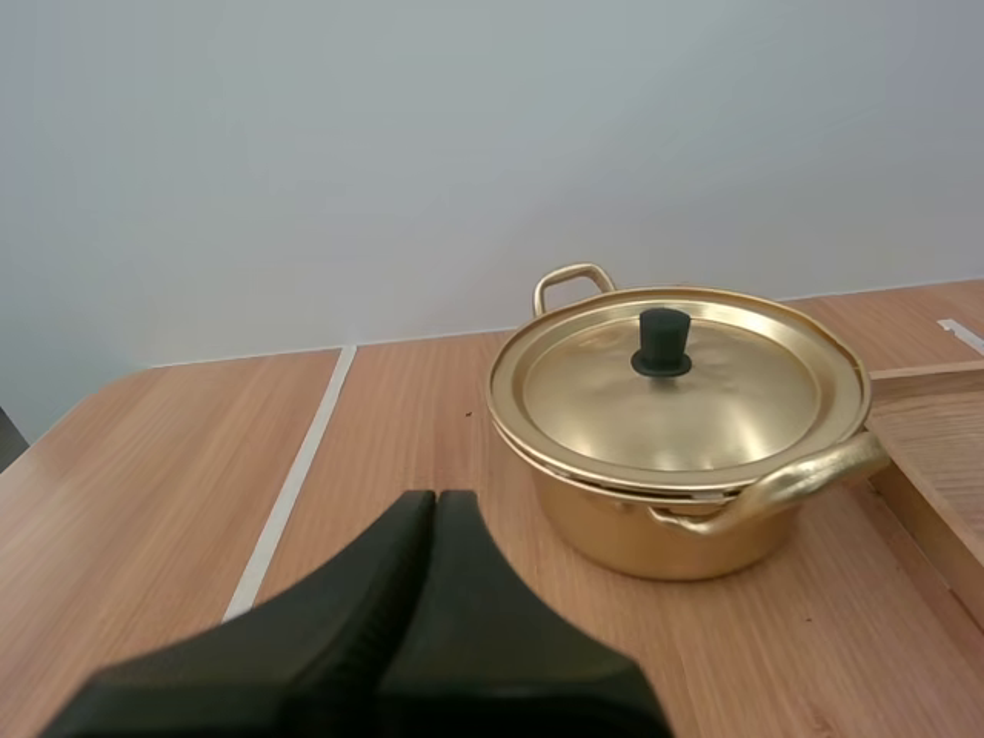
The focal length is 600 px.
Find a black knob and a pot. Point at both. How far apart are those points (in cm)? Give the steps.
Black knob: pixel (664, 326), depth ≈ 26.5 cm
Pot: pixel (674, 415), depth ≈ 25.0 cm
Offset in the image plane ≈ 3.8 cm
Depth offset = 26.5 - 25.0 = 1.5 cm
Straight-line distance = √(offset in the image plane² + depth offset²) = √(3.8² + 1.5²) = 4.1 cm
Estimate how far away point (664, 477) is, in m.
0.219
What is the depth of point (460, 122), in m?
0.415
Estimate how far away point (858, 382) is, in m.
0.256
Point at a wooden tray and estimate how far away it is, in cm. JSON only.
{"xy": [927, 414], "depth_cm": 32.8}
